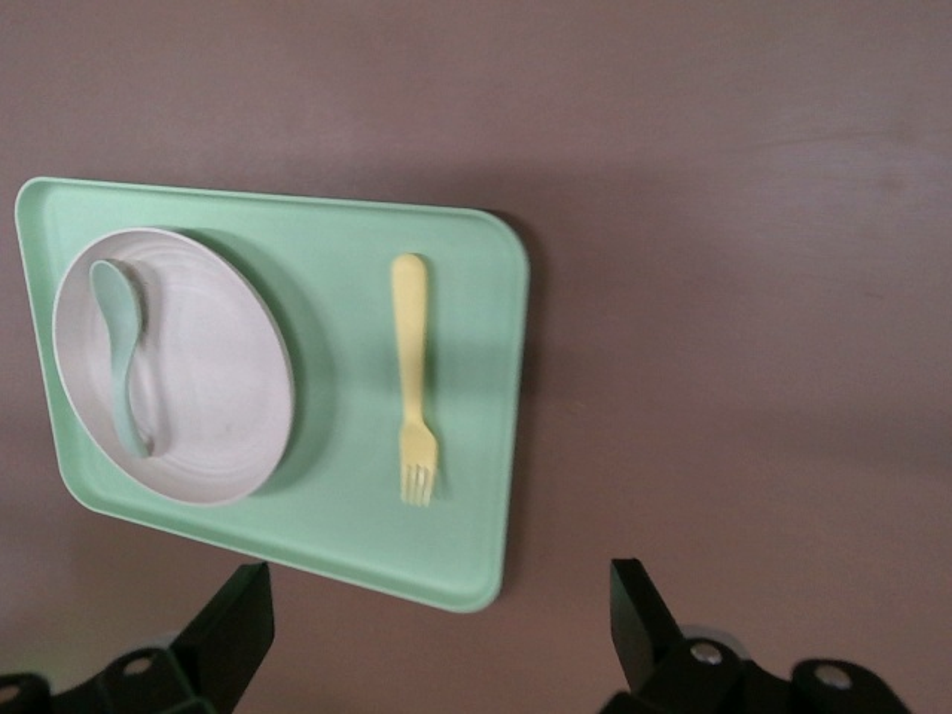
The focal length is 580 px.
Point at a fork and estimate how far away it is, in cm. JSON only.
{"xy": [412, 372], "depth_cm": 35.7}
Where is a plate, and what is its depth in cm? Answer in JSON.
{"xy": [208, 402], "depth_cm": 41.2}
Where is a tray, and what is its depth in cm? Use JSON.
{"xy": [476, 446], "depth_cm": 35.9}
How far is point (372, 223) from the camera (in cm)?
34.1
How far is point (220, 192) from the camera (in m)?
0.35
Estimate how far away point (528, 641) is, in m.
0.39
